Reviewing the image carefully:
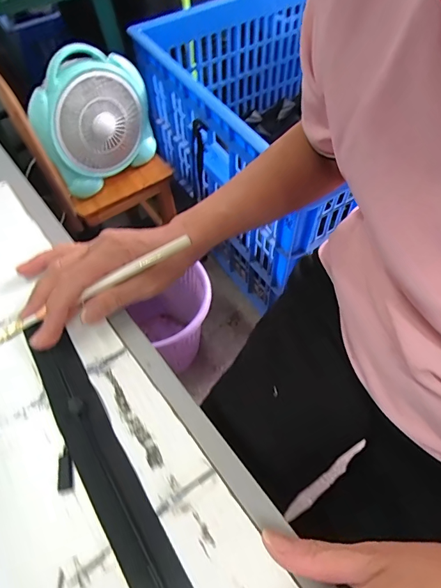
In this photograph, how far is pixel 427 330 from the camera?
285 mm

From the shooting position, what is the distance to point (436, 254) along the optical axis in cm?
24.4

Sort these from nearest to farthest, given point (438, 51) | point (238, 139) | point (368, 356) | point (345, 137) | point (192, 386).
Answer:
1. point (438, 51)
2. point (345, 137)
3. point (368, 356)
4. point (238, 139)
5. point (192, 386)

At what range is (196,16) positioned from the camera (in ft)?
3.15

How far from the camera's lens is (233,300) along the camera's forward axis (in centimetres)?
118.0

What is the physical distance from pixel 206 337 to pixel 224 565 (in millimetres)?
904

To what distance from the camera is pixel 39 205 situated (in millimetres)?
442

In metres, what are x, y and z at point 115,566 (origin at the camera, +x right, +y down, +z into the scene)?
(-0.063, 0.165, 0.243)

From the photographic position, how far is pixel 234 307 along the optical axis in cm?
118.0

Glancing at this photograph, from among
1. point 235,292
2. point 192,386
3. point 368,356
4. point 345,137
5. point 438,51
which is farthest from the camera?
point 235,292

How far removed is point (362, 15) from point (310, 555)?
30.0 centimetres

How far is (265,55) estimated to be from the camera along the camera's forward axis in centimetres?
112.5

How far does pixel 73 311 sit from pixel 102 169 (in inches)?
23.06

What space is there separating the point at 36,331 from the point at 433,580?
0.977ft

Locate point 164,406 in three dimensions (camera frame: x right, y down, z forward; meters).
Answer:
(-0.041, 0.083, 0.296)

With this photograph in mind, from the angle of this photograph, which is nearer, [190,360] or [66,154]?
[66,154]

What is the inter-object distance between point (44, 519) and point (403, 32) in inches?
13.63

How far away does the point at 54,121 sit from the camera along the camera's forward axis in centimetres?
74.2

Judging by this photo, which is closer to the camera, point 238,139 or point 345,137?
point 345,137

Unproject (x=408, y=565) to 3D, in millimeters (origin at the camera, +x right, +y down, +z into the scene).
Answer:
(99, 143, 213)

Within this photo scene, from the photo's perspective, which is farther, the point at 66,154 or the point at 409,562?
the point at 66,154

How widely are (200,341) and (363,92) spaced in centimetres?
95.9

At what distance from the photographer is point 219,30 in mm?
1010
